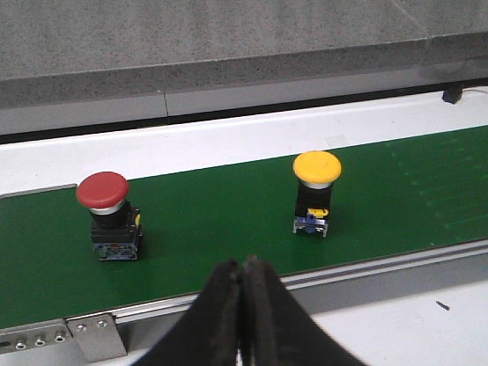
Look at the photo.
Operator: If this camera image were flipped horizontally twice, which side of the red button at pixel (x=102, y=189) would the green conveyor belt at pixel (x=439, y=189) be on: right or left?
Robot: Right
Operator: Viewed from the camera, which direction does the green conveyor belt at pixel (x=439, y=189) move if it trades places with the red button at pixel (x=102, y=189): right or left?
Robot: Left
